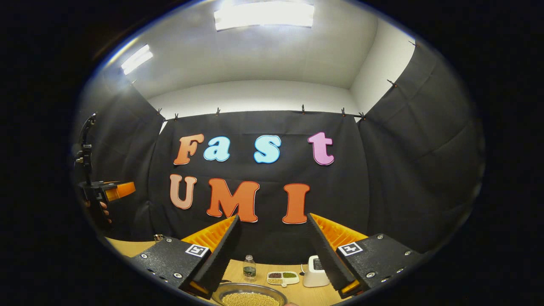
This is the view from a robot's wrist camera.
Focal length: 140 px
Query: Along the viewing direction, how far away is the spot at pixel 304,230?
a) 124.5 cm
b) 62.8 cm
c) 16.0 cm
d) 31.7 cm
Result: b
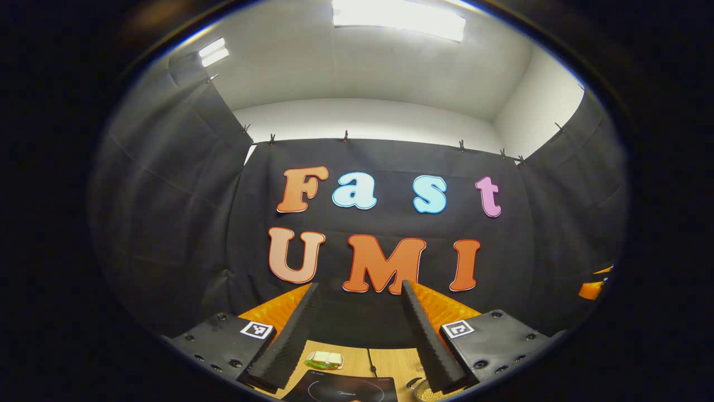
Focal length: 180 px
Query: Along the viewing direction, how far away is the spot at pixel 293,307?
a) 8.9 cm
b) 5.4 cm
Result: a
